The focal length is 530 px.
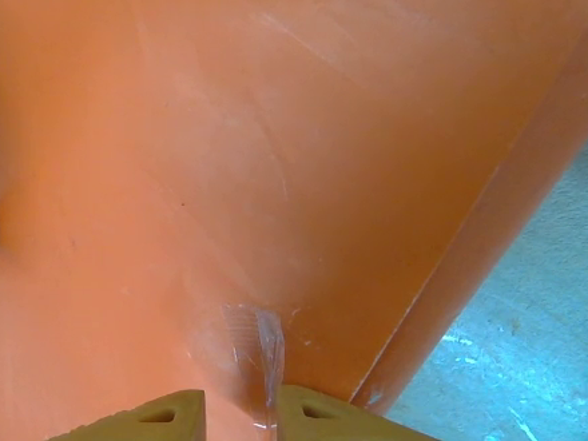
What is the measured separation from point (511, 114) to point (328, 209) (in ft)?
0.091

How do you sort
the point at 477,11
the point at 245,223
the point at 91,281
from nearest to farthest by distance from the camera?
the point at 477,11, the point at 245,223, the point at 91,281

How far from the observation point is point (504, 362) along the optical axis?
0.145 m

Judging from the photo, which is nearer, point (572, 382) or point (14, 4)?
point (14, 4)

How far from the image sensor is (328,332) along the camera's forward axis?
0.088 metres

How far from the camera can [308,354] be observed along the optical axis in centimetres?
9.1

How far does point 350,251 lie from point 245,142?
2.4 centimetres

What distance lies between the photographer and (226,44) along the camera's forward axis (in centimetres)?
7.9

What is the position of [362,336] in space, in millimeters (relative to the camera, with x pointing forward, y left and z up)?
(85, -11, -18)

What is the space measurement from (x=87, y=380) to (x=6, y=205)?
0.156 ft

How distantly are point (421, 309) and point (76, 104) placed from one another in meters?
0.072

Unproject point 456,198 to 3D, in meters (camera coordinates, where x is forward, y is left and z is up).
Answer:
(0.073, -0.022, 0.003)

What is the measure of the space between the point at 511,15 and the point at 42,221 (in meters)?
0.099

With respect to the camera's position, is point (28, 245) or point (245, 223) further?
point (28, 245)

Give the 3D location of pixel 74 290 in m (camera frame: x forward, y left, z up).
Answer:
(0.117, 0.051, -0.016)

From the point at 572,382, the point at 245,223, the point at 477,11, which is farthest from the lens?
the point at 572,382

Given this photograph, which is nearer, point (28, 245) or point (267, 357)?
point (267, 357)

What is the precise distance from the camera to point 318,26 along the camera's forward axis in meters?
0.073

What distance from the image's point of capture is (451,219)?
0.243 feet

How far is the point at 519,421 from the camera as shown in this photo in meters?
0.148

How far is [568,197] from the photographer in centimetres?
12.7

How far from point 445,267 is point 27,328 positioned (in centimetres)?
10.8

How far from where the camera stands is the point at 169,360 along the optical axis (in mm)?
110
